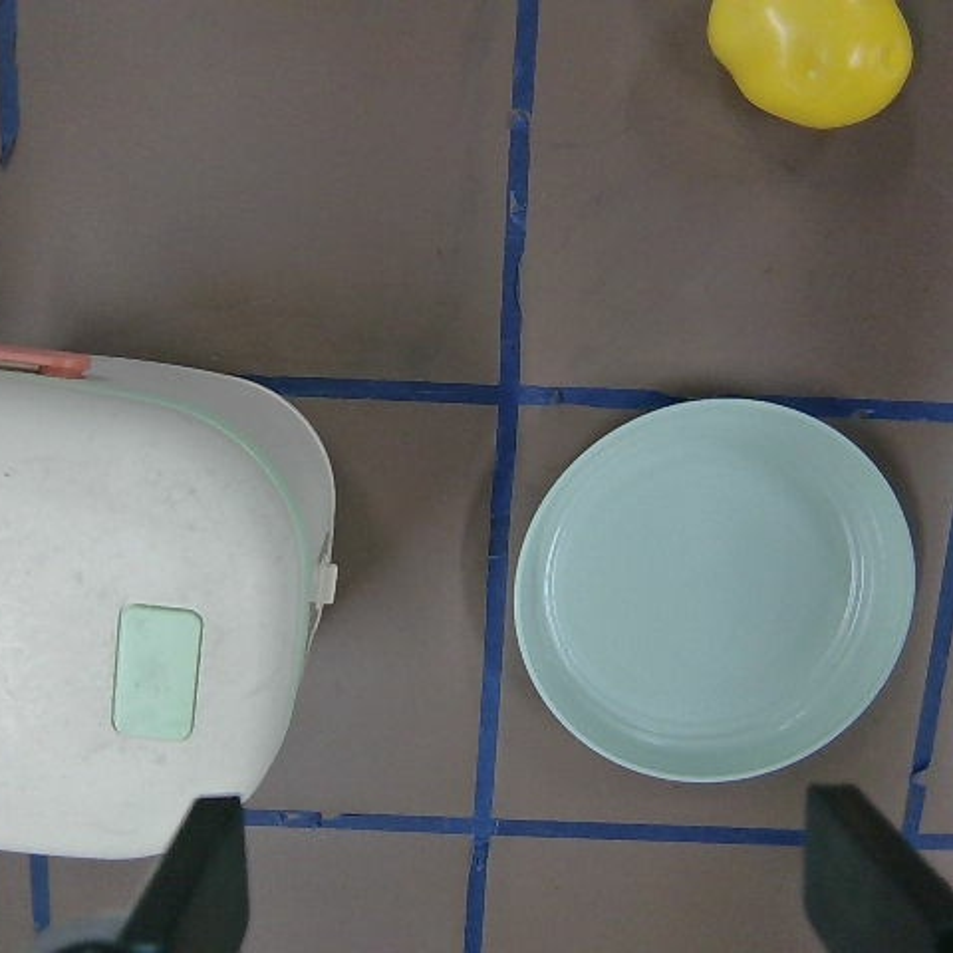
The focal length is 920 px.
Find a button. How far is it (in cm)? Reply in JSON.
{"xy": [155, 670], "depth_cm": 29.9}
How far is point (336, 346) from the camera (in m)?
0.467
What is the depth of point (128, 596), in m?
0.293
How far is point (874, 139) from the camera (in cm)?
44.9
